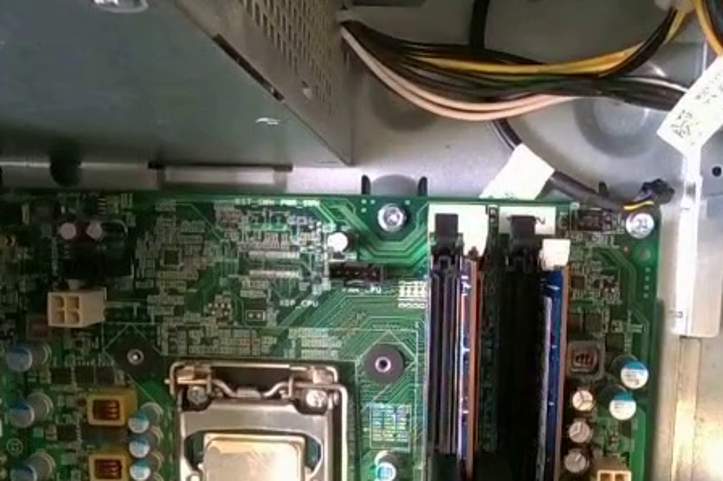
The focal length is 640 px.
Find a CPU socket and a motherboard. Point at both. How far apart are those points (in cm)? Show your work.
CPU socket: pixel (262, 426), depth ≈ 19.0 cm
Motherboard: pixel (154, 378), depth ≈ 19.2 cm
Difference across the image ≈ 3.6 cm
Depth difference = 19.2 − 19.0 = 0.2 cm
Total distance = √(difference across the image² + depth difference²) = √(3.6² + 0.2²) = 3.6 cm
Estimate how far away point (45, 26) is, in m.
0.066
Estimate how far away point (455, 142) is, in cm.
19.2
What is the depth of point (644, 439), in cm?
19.4
